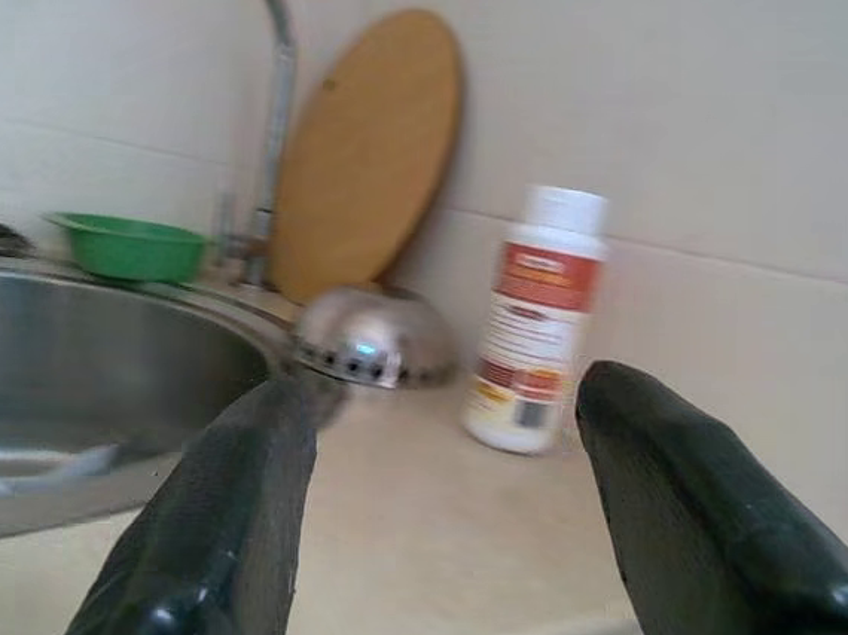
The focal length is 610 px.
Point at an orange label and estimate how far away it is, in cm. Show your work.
Pixel: (539, 275)
Opposite edges: (501, 268), (593, 288)
Span in pixels = √((593 − 501)² + (288 − 268)²) = 94 px
True span ≈ 4.8 cm
Distance from the camera = focal length × true span ÷ span in pixels = 610 × 4.8 ÷ 94 = 31.1 cm
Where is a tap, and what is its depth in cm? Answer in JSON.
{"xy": [249, 246], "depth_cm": 60.0}
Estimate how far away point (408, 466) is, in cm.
27.8
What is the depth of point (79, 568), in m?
0.161
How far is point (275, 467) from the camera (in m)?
0.073
